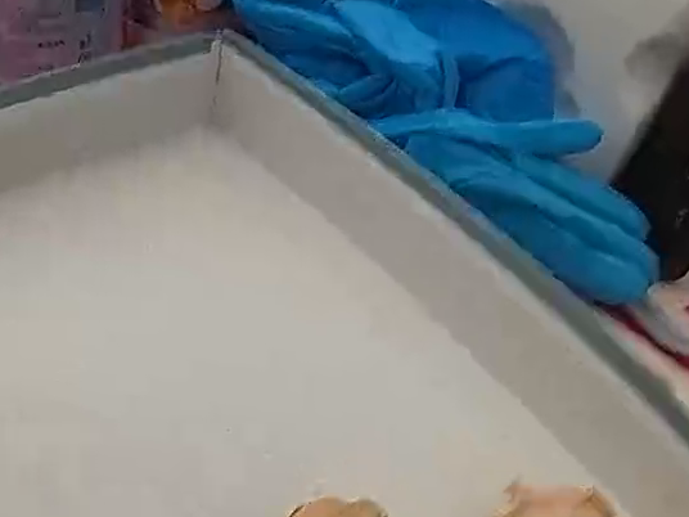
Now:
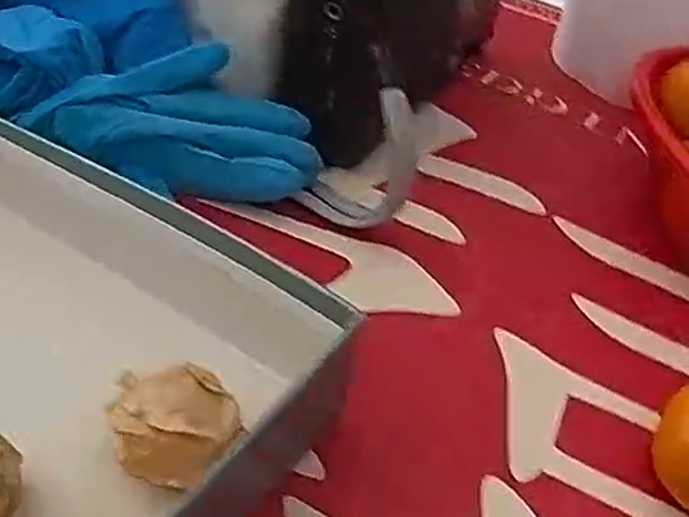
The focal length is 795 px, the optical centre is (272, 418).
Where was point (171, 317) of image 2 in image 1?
[527, 407]
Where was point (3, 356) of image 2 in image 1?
[350, 404]
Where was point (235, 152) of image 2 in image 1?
[592, 243]
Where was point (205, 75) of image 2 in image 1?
[573, 150]
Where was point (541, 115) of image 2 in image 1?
out of view
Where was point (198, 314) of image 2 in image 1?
[559, 414]
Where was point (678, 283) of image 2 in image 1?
out of view
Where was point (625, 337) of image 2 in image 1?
out of view
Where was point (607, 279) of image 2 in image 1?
out of view
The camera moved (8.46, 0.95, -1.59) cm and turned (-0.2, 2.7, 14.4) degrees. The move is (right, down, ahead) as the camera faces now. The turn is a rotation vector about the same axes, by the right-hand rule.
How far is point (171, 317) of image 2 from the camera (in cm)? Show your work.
Same point in image 1: (527, 407)
Lens distortion: too large to triangulate
Estimated depth ≈ 22.4 cm
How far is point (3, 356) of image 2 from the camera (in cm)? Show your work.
Same point in image 1: (350, 404)
Lens distortion: too large to triangulate
Estimated depth ≈ 21.4 cm
